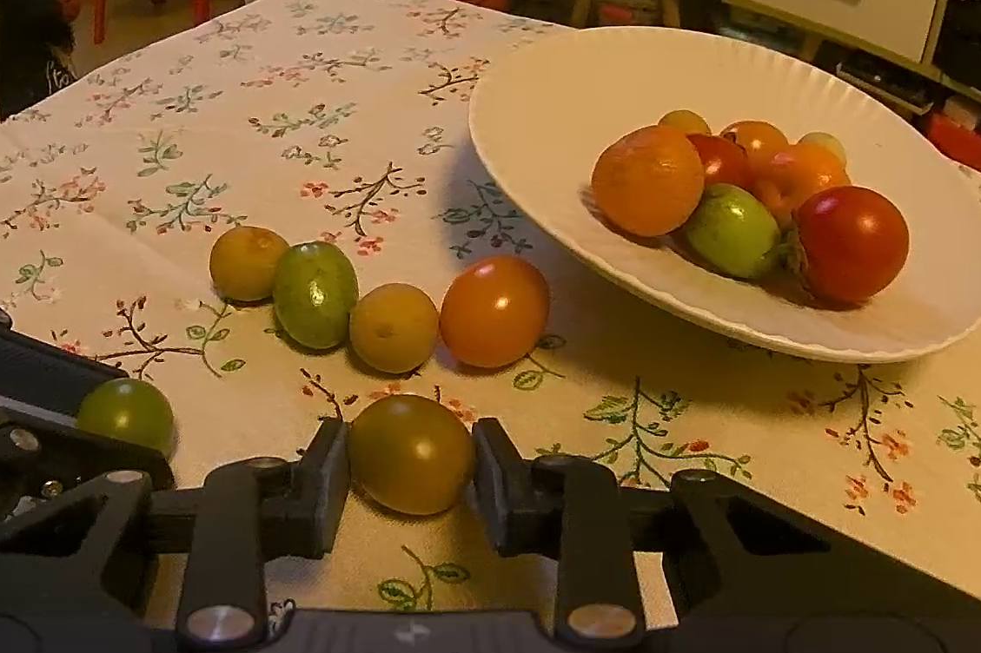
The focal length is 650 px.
Operator: Considering only the image's vertical axis, to reach the olive-green tomato at [407, 447], which way does the white ribbed plate at [552, 102] need to move?
Robot: down
Operator: For grasp planning: is the width of the small yellow-green round fruit at [393, 334] less than 5 cm?
Robot: yes
Operator: To get to the small yellow-green round fruit at [393, 334], what vertical direction in the photo does the white ribbed plate at [552, 102] need to move in?
Robot: down
Operator: Is the olive-green tomato at [407, 447] closer to the camera than the white ribbed plate at [552, 102]? Answer closer if so, farther if not.
Robot: closer
Operator: The small yellow-green round fruit at [393, 334] doesn't move. Which way, right or left, does the white ribbed plate at [552, 102] need to travel in the image to reach it?
Robot: left
Operator: Direction check: does moving the white ribbed plate at [552, 102] to the green fruit at [315, 279] mean going left or right in the image?
Robot: left
